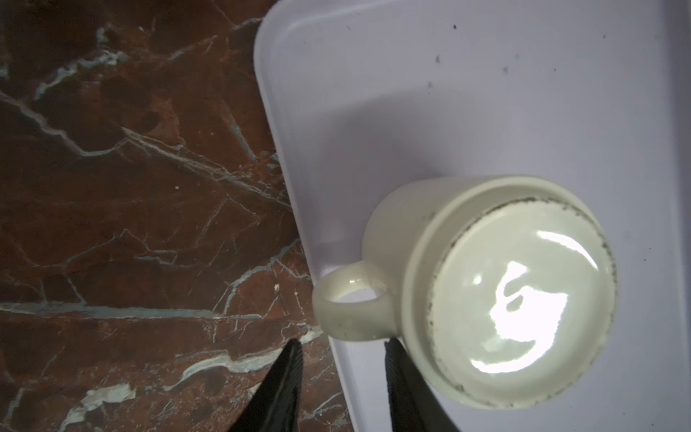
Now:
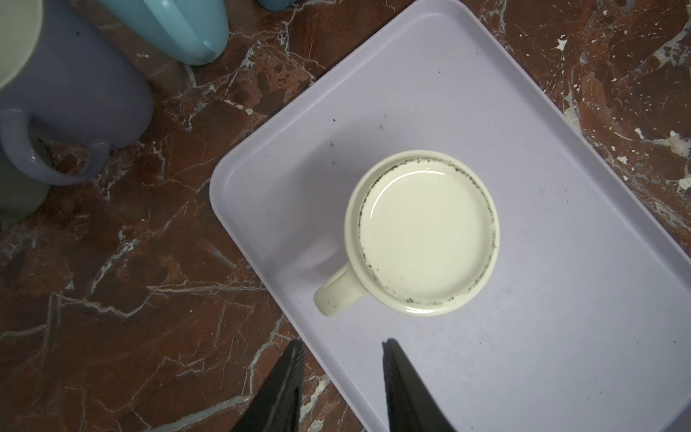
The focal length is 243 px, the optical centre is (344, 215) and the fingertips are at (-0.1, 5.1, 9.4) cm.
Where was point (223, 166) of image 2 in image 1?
[285, 9]
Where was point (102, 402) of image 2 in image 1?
[23, 249]
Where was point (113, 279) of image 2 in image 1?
[74, 95]
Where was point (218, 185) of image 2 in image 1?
[270, 35]
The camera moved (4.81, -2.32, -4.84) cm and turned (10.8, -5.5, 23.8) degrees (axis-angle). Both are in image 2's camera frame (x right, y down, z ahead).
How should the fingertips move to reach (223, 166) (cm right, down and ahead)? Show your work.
Match in image 1: (285, 9)
Lens distortion: small
With the camera's turn undone = (285, 9) rotated by (-10.8, 5.5, -23.8) degrees = (256, 111)
Shift in y = 111 − 166 = -55 px
Pixels from centre = 111 − 215 = -104 px
Depth = (focal length × move down − pixels from centre × move ahead) ÷ shift = (243 × (-2.32) − (-104) × (-4.84)) ÷ (-55) = (-563.76 − 503.36) ÷ (-55) = -1067.12 ÷ (-55) = 19.4 cm
Right of the camera ≈ -9.7 cm
Down from the camera ≈ -3.7 cm
Offset = (right, down, depth) − fingertips = (-9.7, -3.7, 19.4) − (-0.1, 5.1, 9.4) = (-9.6, -8.8, 10.0) cm
Would closing now pinch that exact spot? no
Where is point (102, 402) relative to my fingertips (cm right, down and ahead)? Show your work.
Match in image 1: (23, 249)
Lens distortion: small, but non-square pixels can throw off triangulation
Depth ≈ 19.5 cm
Right of the camera ≈ -19.5 cm
Down from the camera ≈ 14.1 cm
Offset = (right, down, depth) − fingertips = (-19.5, 14.1, 19.5) − (-0.1, 5.1, 9.4) = (-19.4, 9.0, 10.1) cm
Would closing now pinch that exact spot? no
